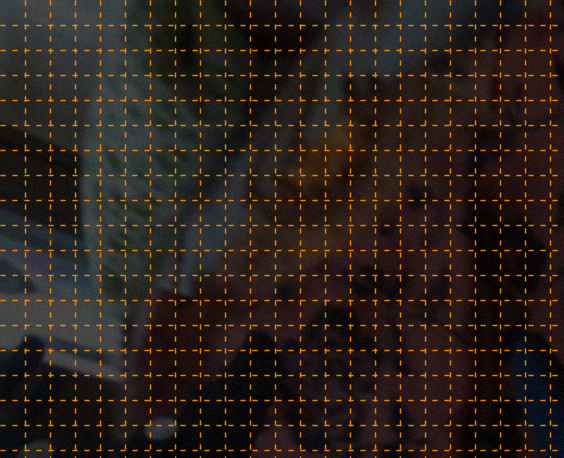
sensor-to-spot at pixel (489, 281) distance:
16 cm
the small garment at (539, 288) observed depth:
14 cm
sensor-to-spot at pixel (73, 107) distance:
122 cm
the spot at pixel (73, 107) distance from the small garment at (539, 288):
135 cm
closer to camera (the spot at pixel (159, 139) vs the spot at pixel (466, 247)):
the spot at pixel (466, 247)
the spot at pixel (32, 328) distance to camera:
106 cm
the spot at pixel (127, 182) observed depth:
60 cm
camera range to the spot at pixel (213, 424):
8 cm
